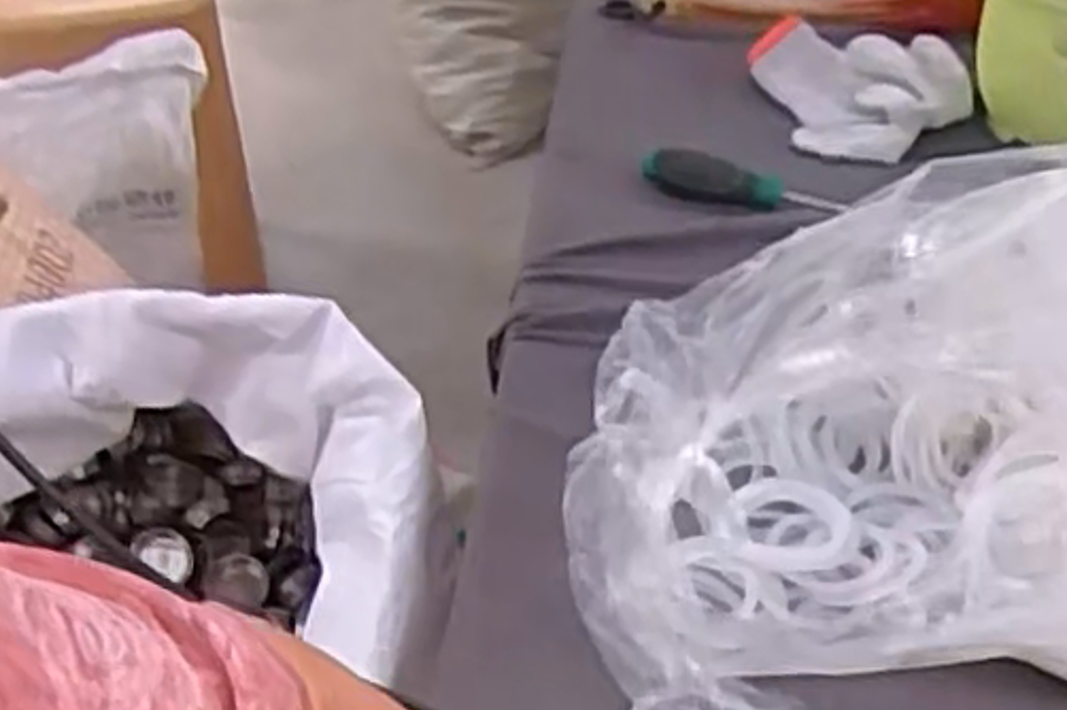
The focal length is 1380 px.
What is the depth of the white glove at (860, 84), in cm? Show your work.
Edge pixels: (749, 76), (974, 101)
Real span ≈ 15.0 cm
Span in pixels = √((974 - 749)² + (101 - 76)²) = 226 px
Depth = focal length × real span / span in pixels = 1380 × 15.0 / 226 = 91.6 cm
